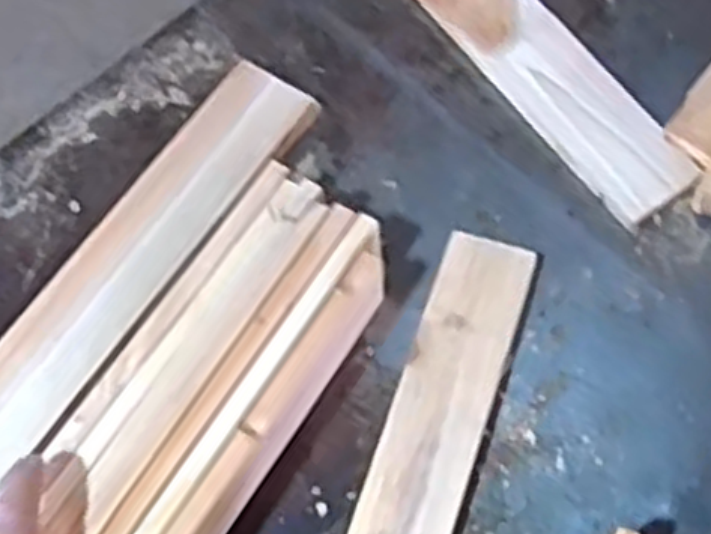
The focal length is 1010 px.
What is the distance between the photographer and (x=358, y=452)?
66.2cm

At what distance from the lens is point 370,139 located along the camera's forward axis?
0.76 metres

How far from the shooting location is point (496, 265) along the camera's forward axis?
693mm

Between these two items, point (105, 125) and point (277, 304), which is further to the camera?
point (105, 125)

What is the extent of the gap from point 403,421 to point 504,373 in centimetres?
7.8

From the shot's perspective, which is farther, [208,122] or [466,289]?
[208,122]

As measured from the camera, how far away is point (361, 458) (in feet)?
2.16

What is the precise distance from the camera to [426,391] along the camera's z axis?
0.66m

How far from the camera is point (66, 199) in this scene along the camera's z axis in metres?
0.76

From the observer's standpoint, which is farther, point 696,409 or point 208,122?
point 208,122

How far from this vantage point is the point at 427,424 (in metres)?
0.65

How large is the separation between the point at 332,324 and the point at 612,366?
19.3cm

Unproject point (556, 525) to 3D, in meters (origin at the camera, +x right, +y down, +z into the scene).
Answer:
(0.129, 0.166, 0.628)

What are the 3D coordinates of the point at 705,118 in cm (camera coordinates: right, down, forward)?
(22.8, -9.7, 64.9)

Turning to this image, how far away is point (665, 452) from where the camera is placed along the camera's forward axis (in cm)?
64.0

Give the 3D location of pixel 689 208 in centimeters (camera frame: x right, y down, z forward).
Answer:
(23.9, -4.2, 71.1)

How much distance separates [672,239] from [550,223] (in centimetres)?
8.7

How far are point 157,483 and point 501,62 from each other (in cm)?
39.9

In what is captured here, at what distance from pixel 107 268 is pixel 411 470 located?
0.25 m

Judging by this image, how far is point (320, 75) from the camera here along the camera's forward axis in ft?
2.58

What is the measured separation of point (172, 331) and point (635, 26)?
1.392ft
